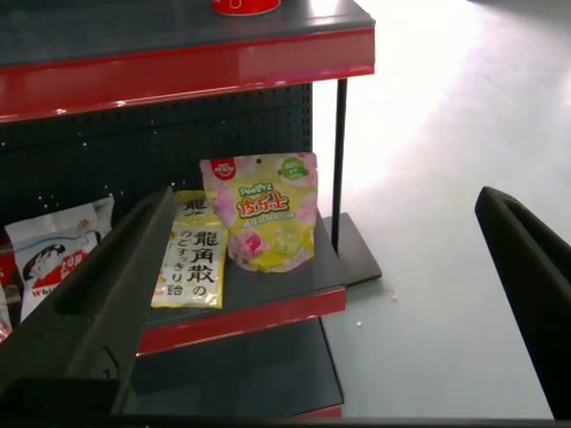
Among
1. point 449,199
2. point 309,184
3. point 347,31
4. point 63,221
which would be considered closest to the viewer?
point 347,31

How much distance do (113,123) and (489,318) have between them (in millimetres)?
1090

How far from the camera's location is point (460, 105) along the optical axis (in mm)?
1888

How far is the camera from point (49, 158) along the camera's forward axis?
712mm

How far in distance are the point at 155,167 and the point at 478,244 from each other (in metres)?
1.07

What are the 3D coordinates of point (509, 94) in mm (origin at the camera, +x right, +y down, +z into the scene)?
(1125, -599, 1937)

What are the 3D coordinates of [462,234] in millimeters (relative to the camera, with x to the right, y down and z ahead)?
(613, 72, 1344)

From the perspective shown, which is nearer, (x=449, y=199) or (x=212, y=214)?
(x=212, y=214)

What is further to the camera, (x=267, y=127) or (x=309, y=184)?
(x=267, y=127)

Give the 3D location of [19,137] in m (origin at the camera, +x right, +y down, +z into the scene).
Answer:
(-0.448, -0.130, 0.674)

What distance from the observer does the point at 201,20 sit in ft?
1.18

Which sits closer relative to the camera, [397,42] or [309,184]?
[309,184]

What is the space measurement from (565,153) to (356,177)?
90.9 centimetres

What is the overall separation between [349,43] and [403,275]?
1010mm

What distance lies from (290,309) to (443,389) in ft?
1.98

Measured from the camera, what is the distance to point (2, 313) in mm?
611

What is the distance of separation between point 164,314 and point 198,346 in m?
0.43

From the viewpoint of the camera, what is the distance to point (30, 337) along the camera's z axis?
0.07m

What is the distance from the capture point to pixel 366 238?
135.1 cm

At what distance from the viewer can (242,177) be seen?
0.58m

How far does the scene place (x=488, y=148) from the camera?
167.6 centimetres

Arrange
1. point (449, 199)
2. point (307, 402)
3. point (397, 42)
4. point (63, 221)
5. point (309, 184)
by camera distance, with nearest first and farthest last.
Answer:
point (309, 184) → point (63, 221) → point (307, 402) → point (449, 199) → point (397, 42)

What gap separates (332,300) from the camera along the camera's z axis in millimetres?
649
